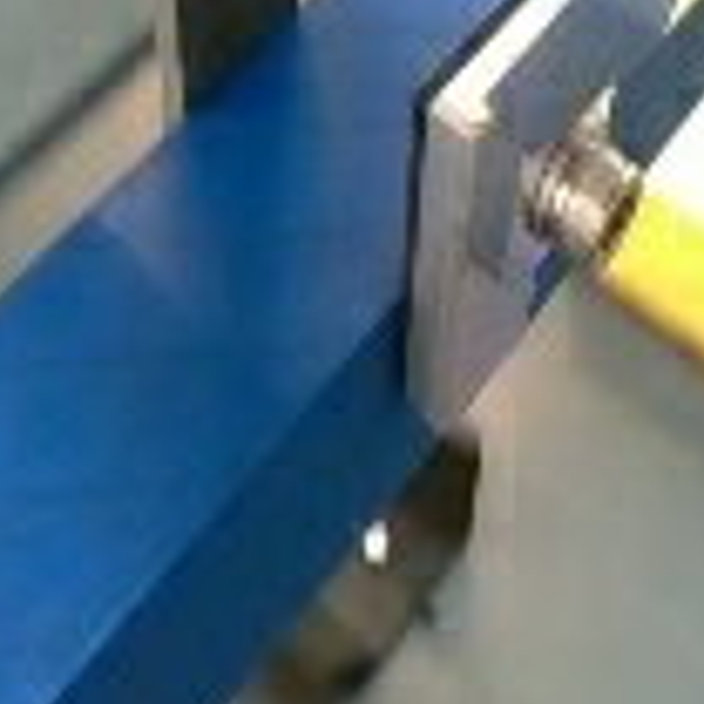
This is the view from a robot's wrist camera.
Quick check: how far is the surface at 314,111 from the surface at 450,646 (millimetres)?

277mm

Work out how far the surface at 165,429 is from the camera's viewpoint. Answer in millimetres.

112mm

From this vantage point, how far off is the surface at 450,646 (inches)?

15.3in

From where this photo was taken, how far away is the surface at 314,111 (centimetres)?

13.5cm

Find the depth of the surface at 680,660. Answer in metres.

0.387m

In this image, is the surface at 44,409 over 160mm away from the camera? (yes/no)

no

